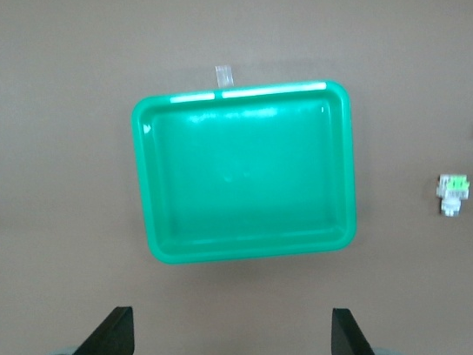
the green tray at [244, 170] span across (cm): 33
the green tray at [244, 170] depth estimate (cm): 55
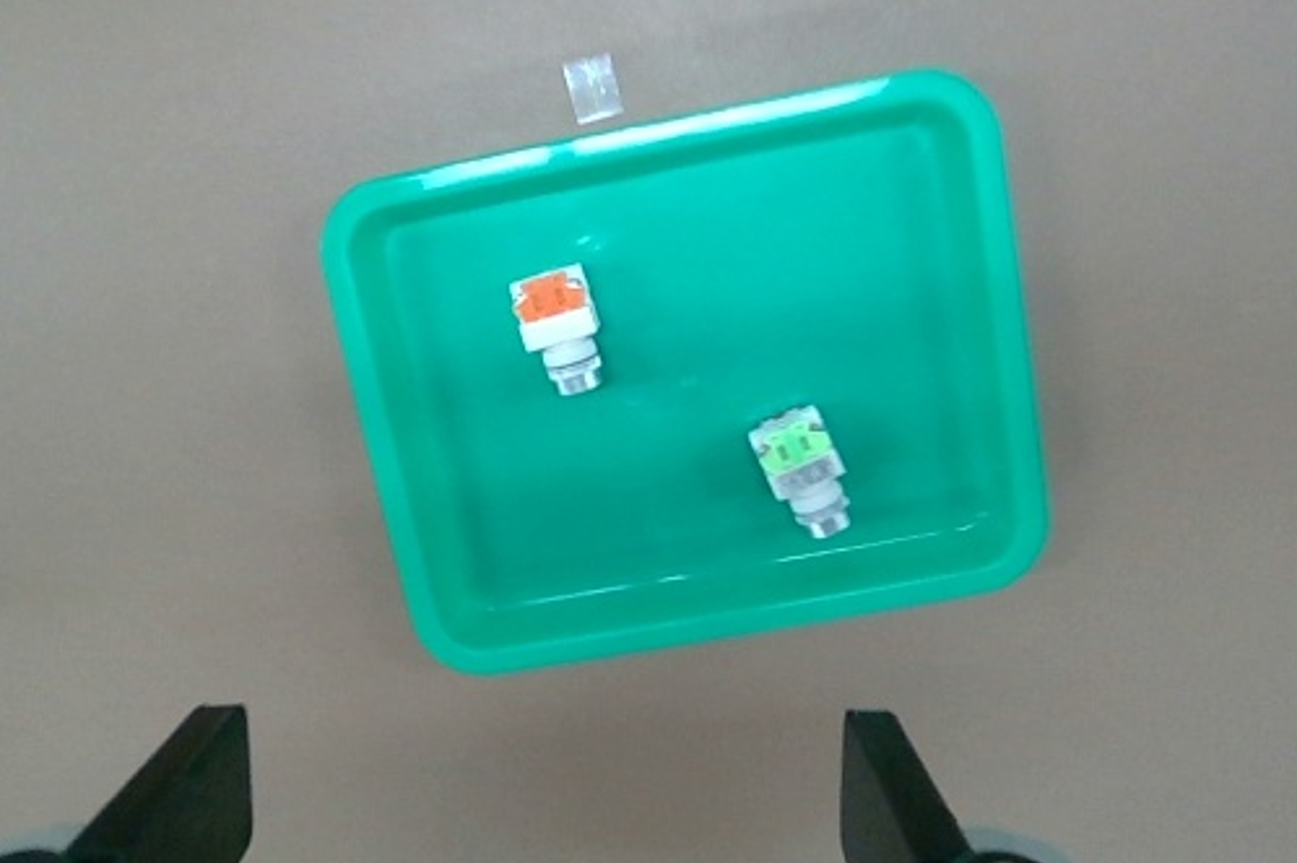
the green tray at [398, 240] depth estimate (cm): 51
